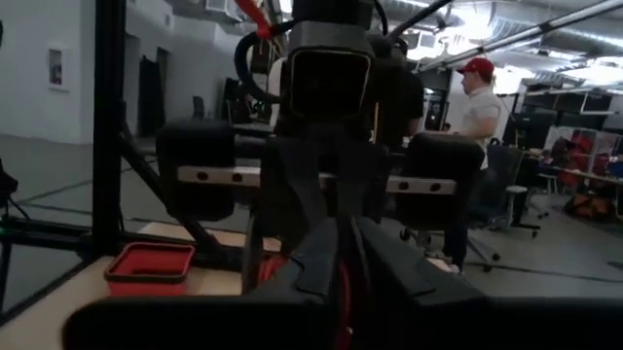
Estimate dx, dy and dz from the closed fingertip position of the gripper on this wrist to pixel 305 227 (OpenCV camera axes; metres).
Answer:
(-0.015, 0.005, 0.041)

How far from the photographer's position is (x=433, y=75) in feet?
16.533

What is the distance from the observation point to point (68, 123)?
4.789 metres

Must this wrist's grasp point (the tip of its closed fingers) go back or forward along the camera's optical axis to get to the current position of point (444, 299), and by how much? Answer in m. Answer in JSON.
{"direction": "back", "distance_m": 0.054}

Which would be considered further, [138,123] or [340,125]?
[138,123]

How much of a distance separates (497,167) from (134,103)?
553.9 cm

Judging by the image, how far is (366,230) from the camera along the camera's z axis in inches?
3.63

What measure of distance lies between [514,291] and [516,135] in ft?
7.126

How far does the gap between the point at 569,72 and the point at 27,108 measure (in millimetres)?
8113

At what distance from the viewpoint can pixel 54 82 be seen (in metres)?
4.639

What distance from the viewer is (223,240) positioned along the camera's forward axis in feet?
2.382

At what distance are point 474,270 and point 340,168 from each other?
293.5 centimetres

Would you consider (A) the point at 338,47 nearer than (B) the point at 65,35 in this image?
Yes

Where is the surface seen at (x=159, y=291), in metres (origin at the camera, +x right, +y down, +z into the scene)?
(-0.236, 0.175, 0.477)

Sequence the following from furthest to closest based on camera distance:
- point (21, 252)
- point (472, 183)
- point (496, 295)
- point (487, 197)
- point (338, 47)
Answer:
point (487, 197) > point (496, 295) > point (21, 252) > point (472, 183) > point (338, 47)

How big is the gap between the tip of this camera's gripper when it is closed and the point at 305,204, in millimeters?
45

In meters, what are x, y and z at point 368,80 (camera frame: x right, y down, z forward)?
(0.031, -0.056, 0.183)

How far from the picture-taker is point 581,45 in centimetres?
404.9

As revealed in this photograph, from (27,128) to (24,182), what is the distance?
2166mm

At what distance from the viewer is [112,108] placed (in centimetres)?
54.4

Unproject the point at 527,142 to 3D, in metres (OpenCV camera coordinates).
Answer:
(2.583, -0.412, 3.802)

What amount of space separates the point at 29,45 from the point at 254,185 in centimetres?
620.7

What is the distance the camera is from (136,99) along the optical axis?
541.1 cm

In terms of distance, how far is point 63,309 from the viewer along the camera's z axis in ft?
1.461

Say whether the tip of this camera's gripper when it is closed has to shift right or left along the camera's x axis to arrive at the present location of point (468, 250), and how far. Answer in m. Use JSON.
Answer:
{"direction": "right", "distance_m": 1.500}

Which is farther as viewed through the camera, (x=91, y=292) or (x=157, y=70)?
(x=157, y=70)

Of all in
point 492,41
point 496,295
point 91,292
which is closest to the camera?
point 91,292
